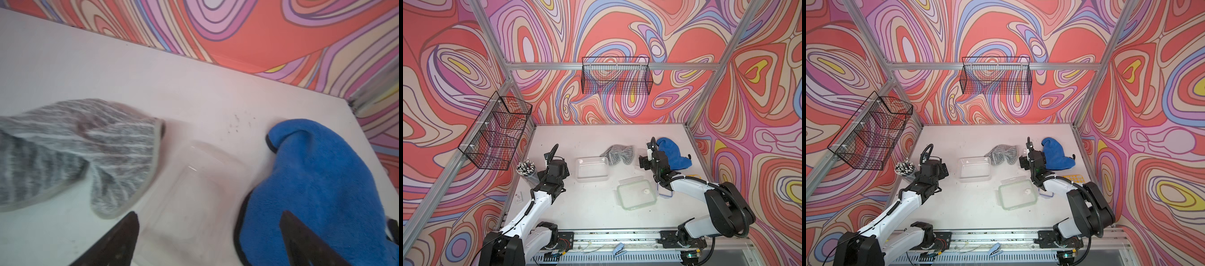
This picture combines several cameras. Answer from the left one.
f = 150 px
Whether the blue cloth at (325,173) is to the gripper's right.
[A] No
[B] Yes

B

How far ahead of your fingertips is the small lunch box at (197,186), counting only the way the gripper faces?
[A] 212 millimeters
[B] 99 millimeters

B

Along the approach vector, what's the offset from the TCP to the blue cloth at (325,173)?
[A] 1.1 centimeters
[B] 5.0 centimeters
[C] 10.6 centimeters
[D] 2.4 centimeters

C

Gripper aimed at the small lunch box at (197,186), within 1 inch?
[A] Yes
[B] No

B

